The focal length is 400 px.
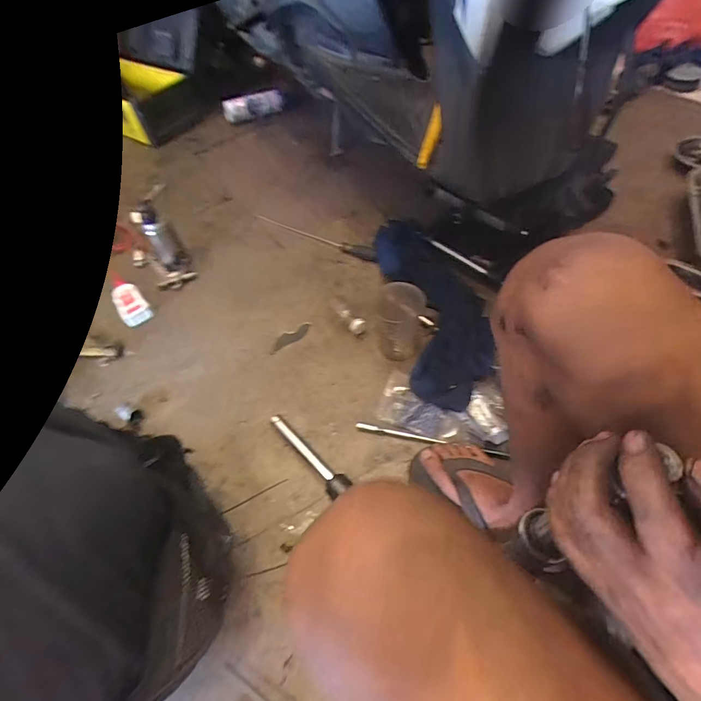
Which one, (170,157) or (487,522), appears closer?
(487,522)

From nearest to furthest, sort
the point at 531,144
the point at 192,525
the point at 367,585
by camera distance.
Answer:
the point at 367,585 < the point at 192,525 < the point at 531,144

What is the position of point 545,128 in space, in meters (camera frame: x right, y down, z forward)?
(0.355, -0.404, 0.725)

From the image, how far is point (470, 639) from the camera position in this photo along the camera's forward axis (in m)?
0.18

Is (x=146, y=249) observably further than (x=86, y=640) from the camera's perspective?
Yes

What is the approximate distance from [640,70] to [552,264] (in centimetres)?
168.5

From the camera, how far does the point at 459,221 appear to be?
0.85 metres

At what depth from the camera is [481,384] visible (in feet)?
2.41

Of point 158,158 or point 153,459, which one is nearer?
point 153,459

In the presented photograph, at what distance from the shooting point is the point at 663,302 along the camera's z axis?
23.0 cm

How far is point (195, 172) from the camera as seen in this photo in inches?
59.26

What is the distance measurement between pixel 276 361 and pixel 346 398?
180 mm

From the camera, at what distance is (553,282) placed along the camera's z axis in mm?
241

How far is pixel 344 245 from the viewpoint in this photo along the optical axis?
1032 millimetres

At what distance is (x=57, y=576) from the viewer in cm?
32.4

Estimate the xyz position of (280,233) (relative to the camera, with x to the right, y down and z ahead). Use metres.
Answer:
(-0.198, -0.335, 1.133)

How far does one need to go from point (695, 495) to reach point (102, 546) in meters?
0.45

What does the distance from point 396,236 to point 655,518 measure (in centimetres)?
94.0

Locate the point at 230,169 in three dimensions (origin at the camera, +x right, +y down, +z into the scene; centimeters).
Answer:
(-45.0, -68.0, 149.6)

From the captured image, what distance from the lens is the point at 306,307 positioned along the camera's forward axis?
925 mm

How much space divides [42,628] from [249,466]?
1.308ft

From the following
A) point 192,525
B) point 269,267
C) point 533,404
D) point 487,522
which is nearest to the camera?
point 533,404

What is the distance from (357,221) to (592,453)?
100.0 cm
